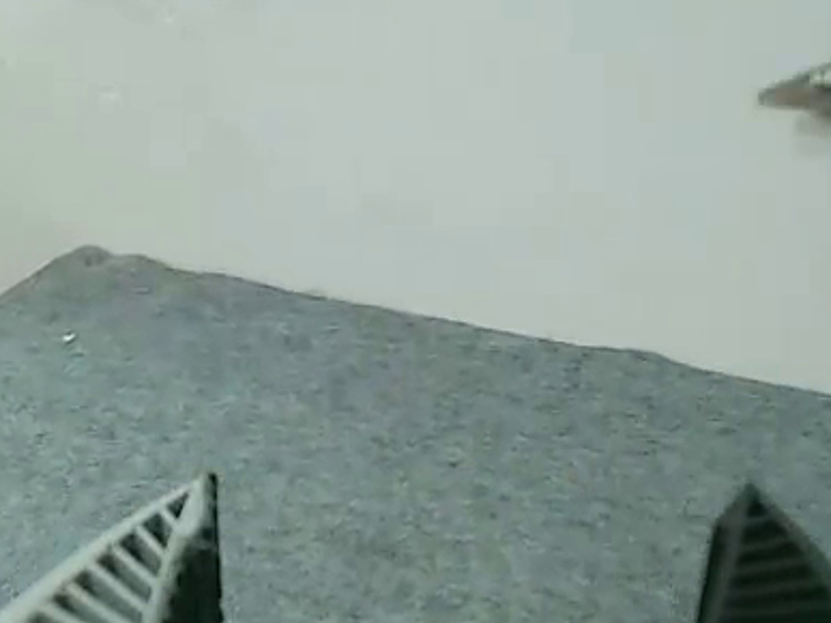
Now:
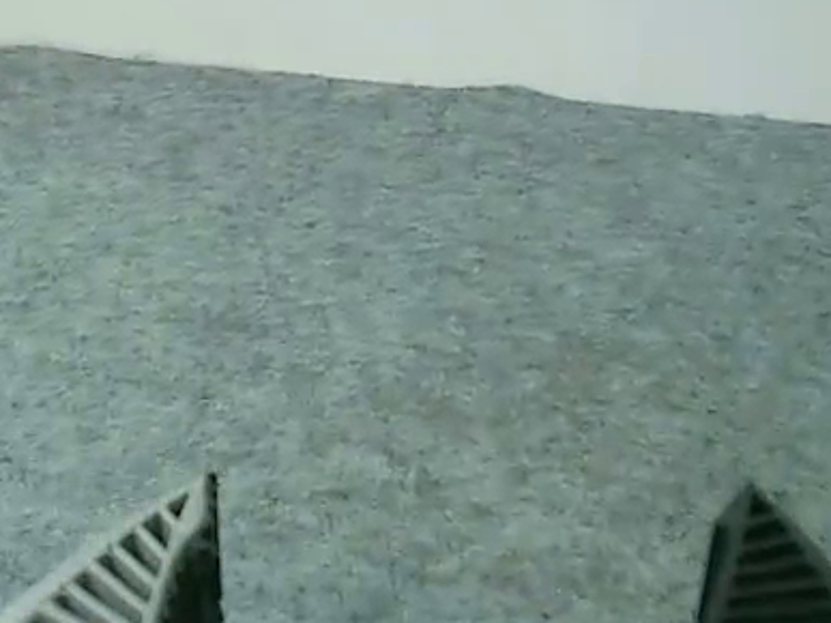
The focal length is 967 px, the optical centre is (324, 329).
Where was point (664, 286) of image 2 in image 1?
hidden
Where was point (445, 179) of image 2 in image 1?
[577, 433]
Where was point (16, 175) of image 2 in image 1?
[199, 391]
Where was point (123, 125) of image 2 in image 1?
[293, 354]
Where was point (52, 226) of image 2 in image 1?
[229, 441]
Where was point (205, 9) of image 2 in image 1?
[372, 259]
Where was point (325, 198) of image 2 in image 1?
[467, 440]
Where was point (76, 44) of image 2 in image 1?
[257, 276]
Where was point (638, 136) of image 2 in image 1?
[760, 410]
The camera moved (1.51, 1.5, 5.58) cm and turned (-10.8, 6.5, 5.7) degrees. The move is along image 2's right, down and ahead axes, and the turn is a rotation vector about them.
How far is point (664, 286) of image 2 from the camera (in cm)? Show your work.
Match in image 1: hidden, so can't triangulate
Depth: about 34.0 cm
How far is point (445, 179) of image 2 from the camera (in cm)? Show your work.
Match in image 1: (577, 433)
Lens distortion: small
With the camera's turn undone = (577, 433) rotated by (10.8, -6.5, -5.7) degrees = (462, 230)
Shift in y = 230 - 179 = 51 px
Pixels from centre = 230 - 329 = -99 px
Depth = (focal length * move down - pixels from centre * move ahead) / shift = (967 * 1.5 - (-99) * 5.58) / 51 = (1450.5 - (-552.42)) / 51 = 2002.92 / 51 = 39.3 cm
